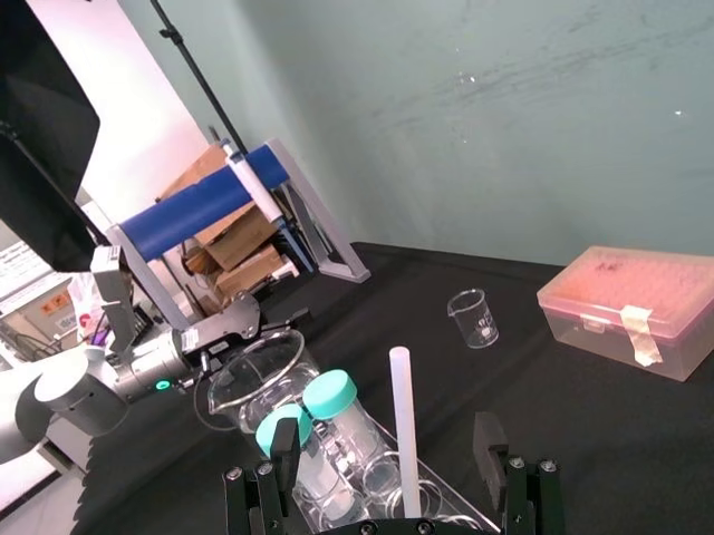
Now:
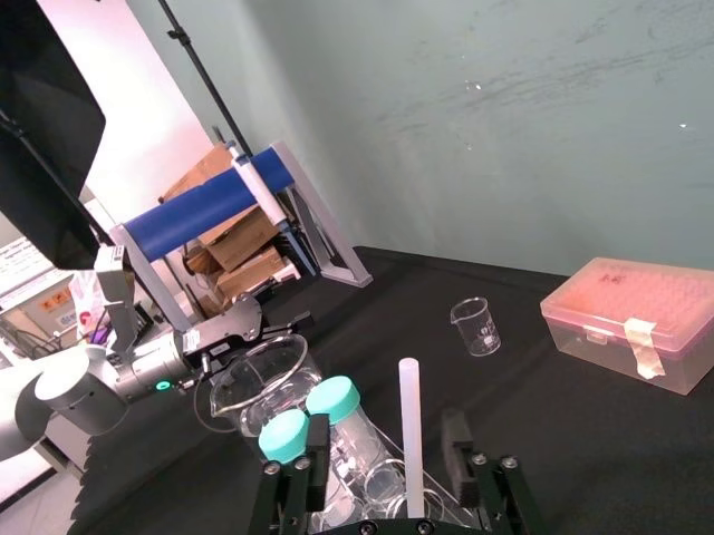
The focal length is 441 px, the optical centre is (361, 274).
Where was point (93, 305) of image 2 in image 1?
[92, 308]
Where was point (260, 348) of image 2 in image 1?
[257, 345]
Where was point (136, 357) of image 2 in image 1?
[135, 357]
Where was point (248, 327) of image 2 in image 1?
[246, 324]
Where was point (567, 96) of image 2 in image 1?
[561, 86]
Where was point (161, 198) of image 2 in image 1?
[157, 199]
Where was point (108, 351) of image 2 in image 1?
[107, 352]
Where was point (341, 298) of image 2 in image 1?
[340, 293]
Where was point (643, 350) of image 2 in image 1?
[640, 337]
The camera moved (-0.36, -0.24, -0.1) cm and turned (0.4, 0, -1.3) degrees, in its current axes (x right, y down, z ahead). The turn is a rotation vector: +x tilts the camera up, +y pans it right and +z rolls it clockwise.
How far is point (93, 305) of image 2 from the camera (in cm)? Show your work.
Match in image 1: (92, 308)
Lens distortion: small
Without the rotation = (92, 308) rotated by (-0.4, 0, 1.3) degrees = (91, 305)
Shift in x = 91 − 93 = -2 px, too small to triangulate
Depth by eye ≈ 146.2 cm
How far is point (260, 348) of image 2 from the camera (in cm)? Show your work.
Match in image 1: (257, 345)
Lens distortion: small
Without the rotation = (257, 345) rotated by (-0.4, 0, 1.3) degrees = (255, 346)
Shift in x = 255 − 260 = -5 px, too small to triangulate
Depth by eye ≈ 42.2 cm
